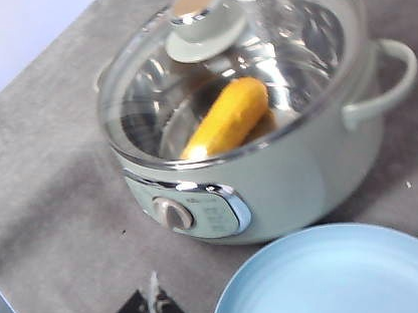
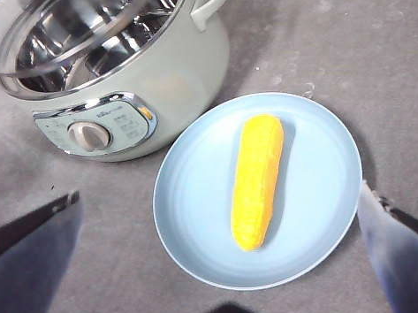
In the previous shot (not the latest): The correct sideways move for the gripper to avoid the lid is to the left.
